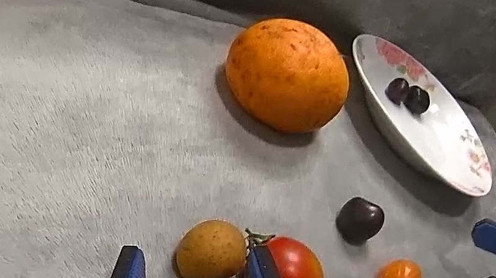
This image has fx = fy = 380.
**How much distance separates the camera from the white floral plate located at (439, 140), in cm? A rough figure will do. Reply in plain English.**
The white floral plate located at (439, 140) sits 31 centimeters from the camera.

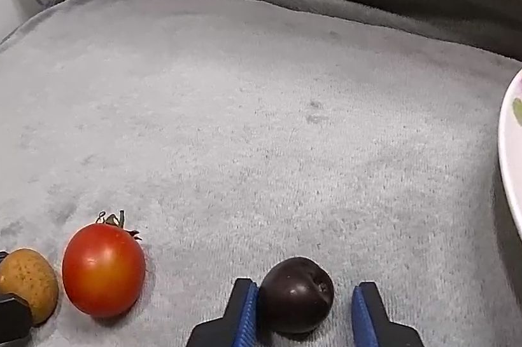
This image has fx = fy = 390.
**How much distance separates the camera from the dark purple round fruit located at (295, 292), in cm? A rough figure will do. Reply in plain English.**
The dark purple round fruit located at (295, 292) sits 11 centimeters from the camera.

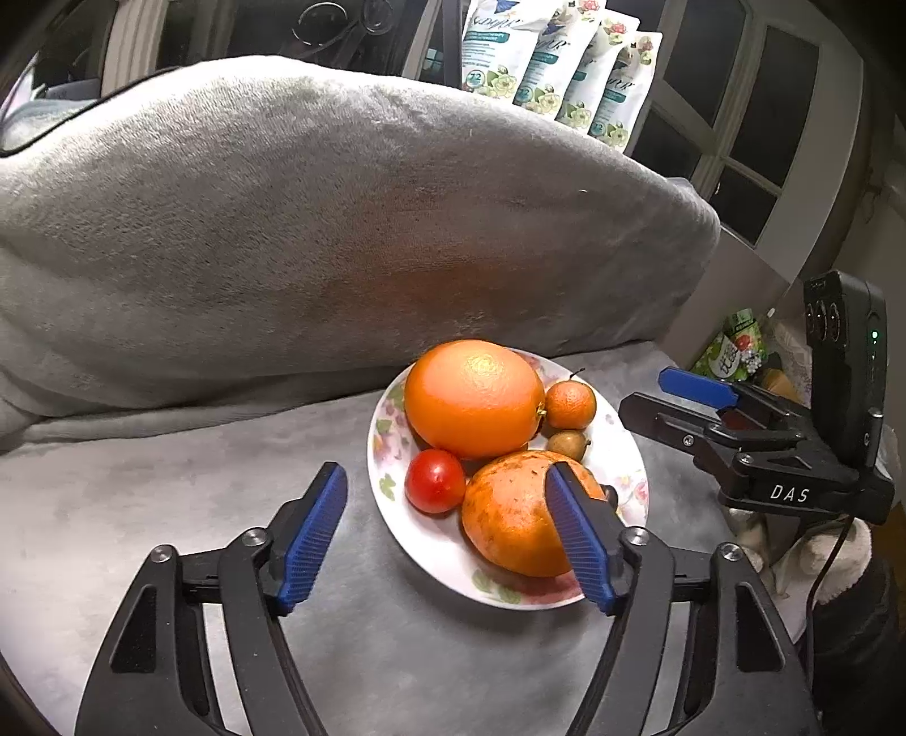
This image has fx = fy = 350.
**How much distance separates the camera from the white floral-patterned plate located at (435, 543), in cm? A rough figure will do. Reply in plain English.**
The white floral-patterned plate located at (435, 543) sits 16 centimeters from the camera.

